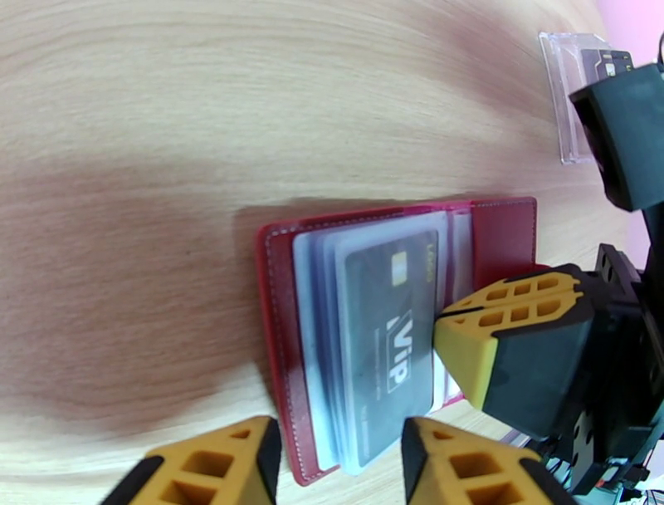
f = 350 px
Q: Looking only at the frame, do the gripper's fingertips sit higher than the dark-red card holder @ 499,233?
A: no
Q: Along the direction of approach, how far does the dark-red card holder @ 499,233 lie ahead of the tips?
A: about 8.9 centimetres
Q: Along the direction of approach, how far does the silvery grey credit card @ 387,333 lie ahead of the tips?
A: about 3.8 centimetres
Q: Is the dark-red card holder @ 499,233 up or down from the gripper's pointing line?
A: up
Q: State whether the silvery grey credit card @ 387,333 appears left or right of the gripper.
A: right
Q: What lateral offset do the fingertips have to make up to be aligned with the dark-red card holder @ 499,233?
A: right 7.9 centimetres
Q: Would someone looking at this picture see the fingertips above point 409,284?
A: no
